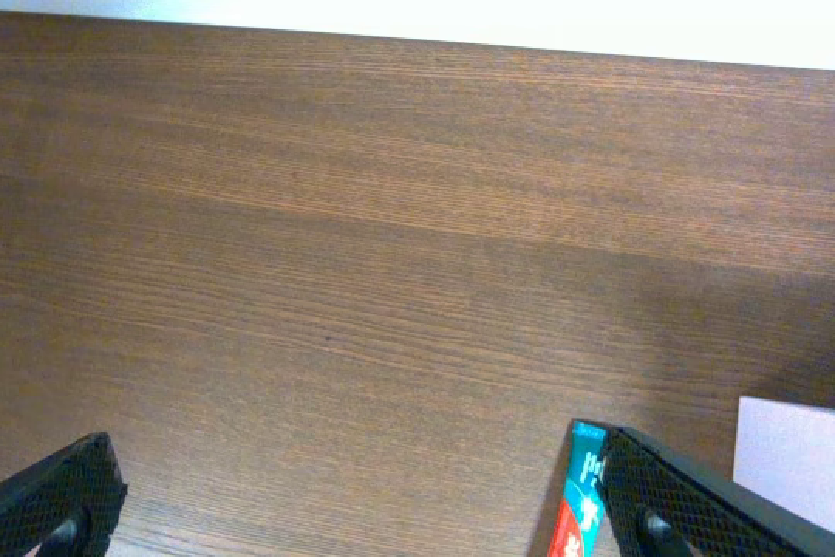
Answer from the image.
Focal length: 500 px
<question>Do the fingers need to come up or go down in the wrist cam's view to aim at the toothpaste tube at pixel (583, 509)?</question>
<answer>down</answer>
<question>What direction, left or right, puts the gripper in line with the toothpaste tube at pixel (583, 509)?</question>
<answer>right</answer>
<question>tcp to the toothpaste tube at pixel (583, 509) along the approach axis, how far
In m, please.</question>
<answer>0.154</answer>
